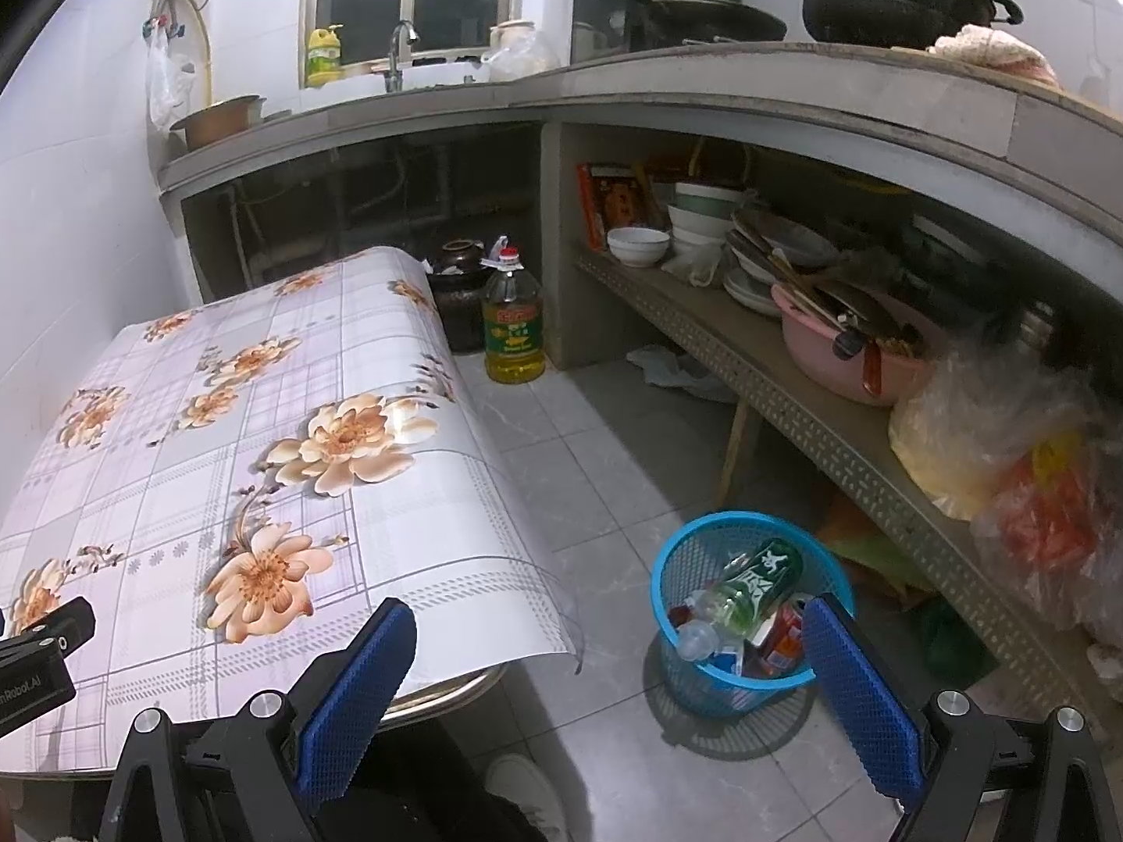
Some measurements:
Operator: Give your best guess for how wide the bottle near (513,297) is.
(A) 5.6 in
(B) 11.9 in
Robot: A
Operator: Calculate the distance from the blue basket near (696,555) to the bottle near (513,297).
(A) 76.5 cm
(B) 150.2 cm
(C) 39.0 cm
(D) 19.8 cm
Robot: A
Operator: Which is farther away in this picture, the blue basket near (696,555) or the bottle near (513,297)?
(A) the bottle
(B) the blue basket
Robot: A
